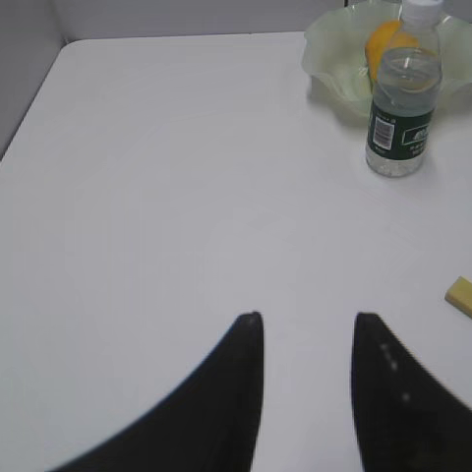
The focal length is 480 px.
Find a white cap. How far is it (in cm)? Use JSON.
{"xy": [415, 14], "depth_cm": 38.2}
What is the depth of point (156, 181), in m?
0.499
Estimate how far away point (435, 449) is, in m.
0.065
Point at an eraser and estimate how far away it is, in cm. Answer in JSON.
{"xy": [467, 297], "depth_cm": 38.7}
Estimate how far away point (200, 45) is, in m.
0.671
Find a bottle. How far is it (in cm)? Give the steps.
Pixel: (406, 88)
Endpoints: (377, 79), (436, 93)
Apparent span = √((436 - 377)² + (93 - 79)²) = 61 px
Actual span ≈ 5.3 cm
Distance = focal length · actual span / apparent span = 480 · 5.3 / 61 = 41.7 cm
